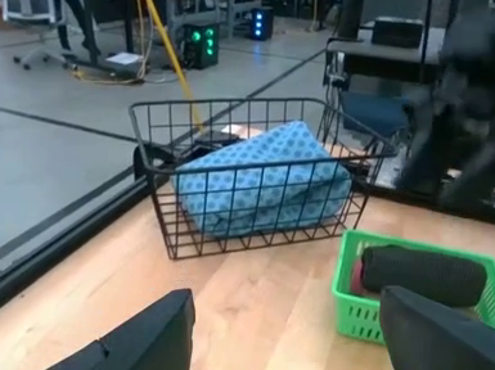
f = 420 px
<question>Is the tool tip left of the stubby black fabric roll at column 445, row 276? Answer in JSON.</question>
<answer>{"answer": true}</answer>
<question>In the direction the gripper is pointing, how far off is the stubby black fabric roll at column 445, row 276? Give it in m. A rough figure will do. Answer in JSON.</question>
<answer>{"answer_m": 0.24}</answer>
